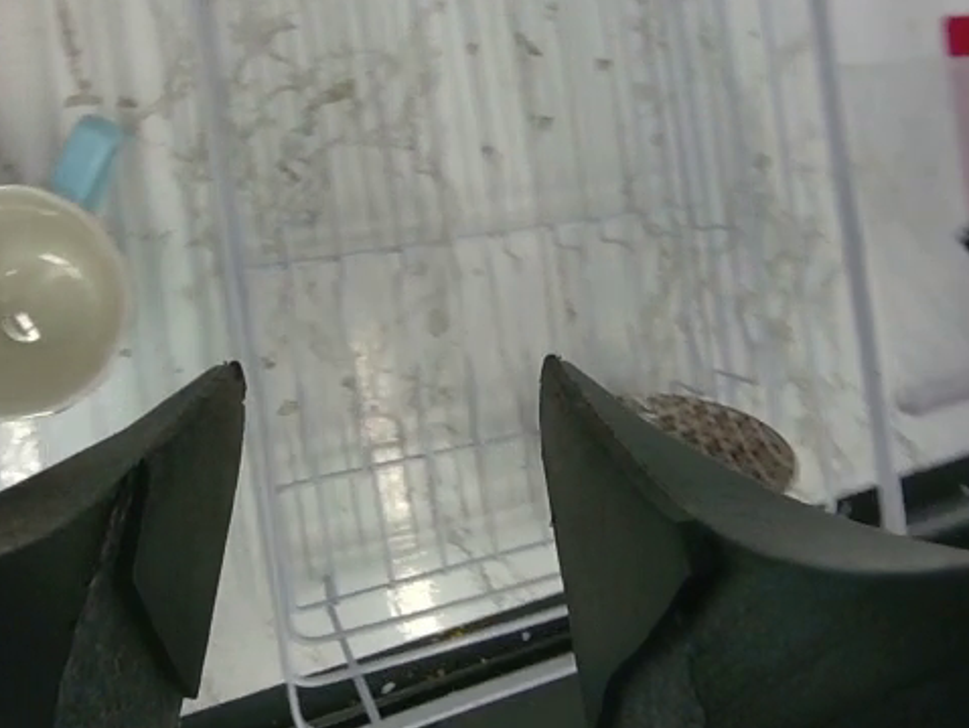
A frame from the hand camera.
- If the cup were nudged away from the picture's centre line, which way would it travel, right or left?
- Left
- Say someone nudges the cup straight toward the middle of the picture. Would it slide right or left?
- Right
